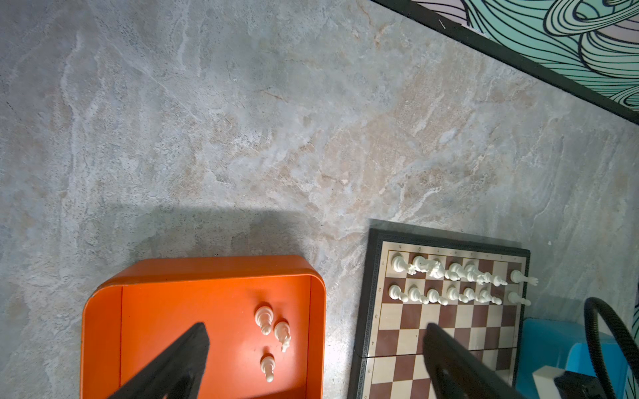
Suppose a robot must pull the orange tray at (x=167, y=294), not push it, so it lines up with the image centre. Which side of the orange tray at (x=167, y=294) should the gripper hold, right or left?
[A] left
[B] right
[B]
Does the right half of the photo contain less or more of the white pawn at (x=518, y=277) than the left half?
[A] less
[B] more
[B]
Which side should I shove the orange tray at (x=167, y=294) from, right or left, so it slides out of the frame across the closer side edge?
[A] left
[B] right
[B]
